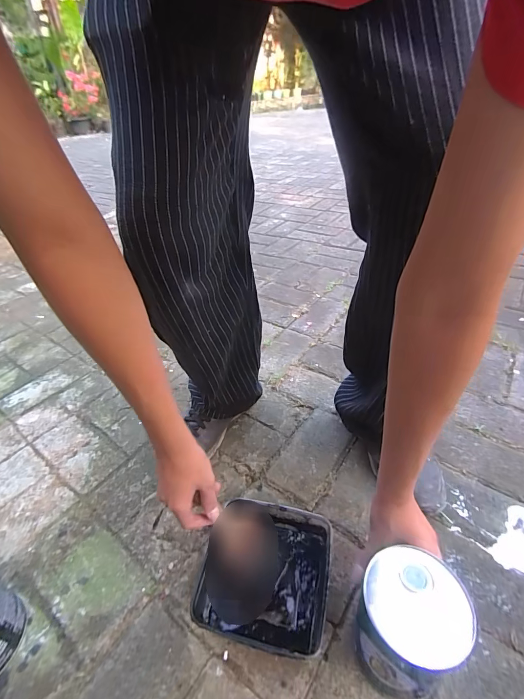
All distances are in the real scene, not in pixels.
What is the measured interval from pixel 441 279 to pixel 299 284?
38.58 inches

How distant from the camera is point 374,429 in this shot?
511 mm

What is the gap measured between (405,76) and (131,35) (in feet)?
0.762

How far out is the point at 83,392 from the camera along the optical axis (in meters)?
0.808

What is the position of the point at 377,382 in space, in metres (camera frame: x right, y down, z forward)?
(0.164, 0.046, 0.476)

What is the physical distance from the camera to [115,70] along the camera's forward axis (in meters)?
0.301

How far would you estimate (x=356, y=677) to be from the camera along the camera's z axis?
1.265ft

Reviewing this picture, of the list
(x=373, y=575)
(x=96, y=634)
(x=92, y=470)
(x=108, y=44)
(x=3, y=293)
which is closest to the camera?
(x=108, y=44)

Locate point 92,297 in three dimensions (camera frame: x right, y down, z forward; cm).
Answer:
(-13.9, -4.3, 27.7)

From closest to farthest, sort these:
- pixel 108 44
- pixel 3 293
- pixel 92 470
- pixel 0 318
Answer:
1. pixel 108 44
2. pixel 92 470
3. pixel 0 318
4. pixel 3 293

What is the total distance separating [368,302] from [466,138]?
0.245 m

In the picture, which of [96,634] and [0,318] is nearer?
[96,634]

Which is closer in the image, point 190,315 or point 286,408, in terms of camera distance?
point 190,315

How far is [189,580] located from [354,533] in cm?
24.8

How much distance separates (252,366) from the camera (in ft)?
1.957

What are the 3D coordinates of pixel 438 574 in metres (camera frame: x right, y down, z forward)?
(0.180, 0.230, 0.344)

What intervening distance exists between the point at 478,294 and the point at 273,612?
452 mm

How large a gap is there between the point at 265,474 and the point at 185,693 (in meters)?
0.292

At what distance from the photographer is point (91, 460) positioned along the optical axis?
0.647 metres

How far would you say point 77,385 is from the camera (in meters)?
0.830

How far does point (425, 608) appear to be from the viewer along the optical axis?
12.84 inches

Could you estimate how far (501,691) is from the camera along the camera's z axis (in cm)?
36.5
